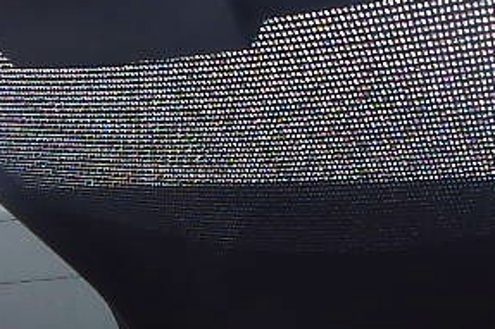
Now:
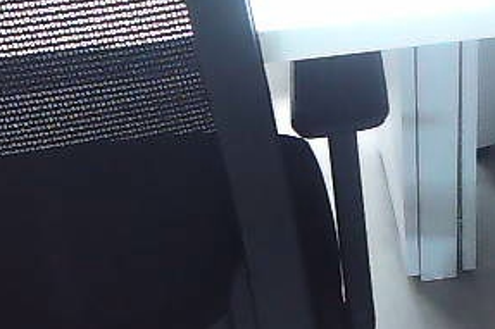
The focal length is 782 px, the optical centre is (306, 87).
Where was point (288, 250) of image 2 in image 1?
out of view
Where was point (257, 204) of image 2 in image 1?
out of view
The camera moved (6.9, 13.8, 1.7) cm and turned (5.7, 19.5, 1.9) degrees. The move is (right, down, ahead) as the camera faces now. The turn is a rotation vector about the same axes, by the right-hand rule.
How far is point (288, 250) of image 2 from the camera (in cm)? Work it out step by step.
Match in image 1: out of view, so can't triangulate
Estimated depth ≈ 54.5 cm
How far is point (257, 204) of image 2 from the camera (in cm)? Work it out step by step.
Match in image 1: out of view, so can't triangulate
Estimated depth ≈ 51.9 cm
